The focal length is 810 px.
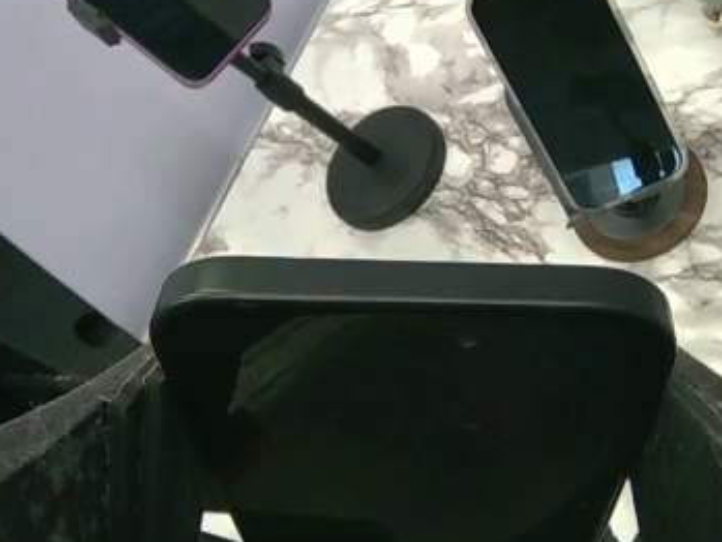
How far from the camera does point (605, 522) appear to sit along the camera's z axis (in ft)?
0.461

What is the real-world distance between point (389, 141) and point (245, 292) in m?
0.581

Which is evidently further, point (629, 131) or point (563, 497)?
point (629, 131)

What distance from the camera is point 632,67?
431 mm

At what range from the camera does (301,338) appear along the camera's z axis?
109 mm

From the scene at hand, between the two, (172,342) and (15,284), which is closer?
(172,342)

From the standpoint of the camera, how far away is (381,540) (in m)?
0.151

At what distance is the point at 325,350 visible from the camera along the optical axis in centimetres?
11.1

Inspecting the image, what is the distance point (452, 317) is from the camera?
4.12 inches

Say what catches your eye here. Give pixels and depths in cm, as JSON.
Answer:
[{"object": "round wooden puck", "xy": [679, 224], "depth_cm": 50.1}, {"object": "phone", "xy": [410, 443], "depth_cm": 12.7}]

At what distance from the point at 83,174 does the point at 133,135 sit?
5.9 centimetres

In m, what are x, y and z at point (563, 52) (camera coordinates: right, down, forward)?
(0.113, -0.122, 0.439)

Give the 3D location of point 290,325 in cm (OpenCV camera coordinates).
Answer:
(-0.9, 0.7, 10.7)

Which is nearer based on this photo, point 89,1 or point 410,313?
point 410,313

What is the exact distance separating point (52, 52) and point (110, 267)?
0.202m

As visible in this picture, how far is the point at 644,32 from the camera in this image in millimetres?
584

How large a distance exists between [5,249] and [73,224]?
24.02 inches

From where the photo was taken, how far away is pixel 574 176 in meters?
0.471
